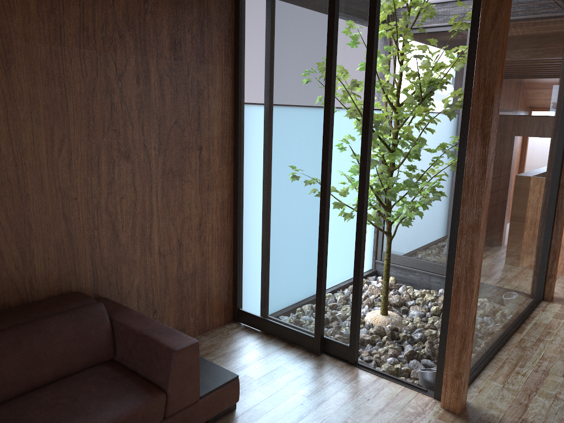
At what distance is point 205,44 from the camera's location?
9.68 ft

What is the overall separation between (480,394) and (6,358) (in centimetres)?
234

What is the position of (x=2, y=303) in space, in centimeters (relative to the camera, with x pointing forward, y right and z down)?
(226, -133, 41)

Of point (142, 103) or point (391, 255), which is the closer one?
point (142, 103)

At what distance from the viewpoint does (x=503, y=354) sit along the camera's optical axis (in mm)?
3143

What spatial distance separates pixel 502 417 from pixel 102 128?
2.52 m

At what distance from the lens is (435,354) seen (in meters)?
3.34

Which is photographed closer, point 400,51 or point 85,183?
point 85,183

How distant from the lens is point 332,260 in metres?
2.96

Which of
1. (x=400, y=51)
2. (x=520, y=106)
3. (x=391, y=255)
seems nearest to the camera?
(x=520, y=106)

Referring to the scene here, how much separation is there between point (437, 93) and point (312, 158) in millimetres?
2135

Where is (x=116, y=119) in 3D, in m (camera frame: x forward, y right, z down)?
(2.57, -0.91, -0.50)

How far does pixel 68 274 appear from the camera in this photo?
98.2 inches

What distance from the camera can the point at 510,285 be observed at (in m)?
3.27

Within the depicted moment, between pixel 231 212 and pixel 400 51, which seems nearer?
pixel 400 51

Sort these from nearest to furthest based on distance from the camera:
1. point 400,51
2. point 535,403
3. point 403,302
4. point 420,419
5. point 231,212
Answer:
point 420,419, point 535,403, point 400,51, point 231,212, point 403,302

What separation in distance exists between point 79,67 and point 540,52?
263 cm

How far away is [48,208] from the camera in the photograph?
2.36 meters

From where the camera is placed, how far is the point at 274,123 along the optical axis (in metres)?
3.03

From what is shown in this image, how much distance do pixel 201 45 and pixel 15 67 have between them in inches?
43.2

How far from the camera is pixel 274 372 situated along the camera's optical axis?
2839 millimetres

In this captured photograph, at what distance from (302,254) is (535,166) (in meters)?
1.71

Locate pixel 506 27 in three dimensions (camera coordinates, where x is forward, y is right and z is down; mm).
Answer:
(2151, 953, -821)
